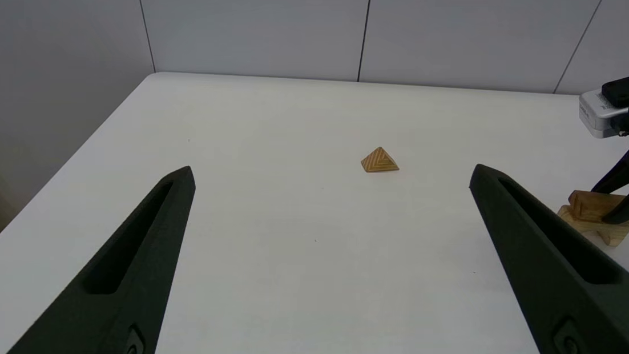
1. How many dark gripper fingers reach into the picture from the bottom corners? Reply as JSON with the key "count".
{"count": 2}
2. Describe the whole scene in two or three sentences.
A white tabletop stands in front of grey panels, with a small brown triangular piece lying on it. Two dark gripper fingers reach in from the lower left and lower right. At the right edge, part of another black and light grey device is touching some brown wooden-looking pieces.
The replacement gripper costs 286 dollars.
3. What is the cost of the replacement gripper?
The replacement gripper costs 286 dollars.
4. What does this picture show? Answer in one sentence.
It shows a robot gripper's view of a mostly bare white table with a few brown wooden-looking pieces on it.
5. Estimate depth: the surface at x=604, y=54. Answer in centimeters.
70.2 centimeters
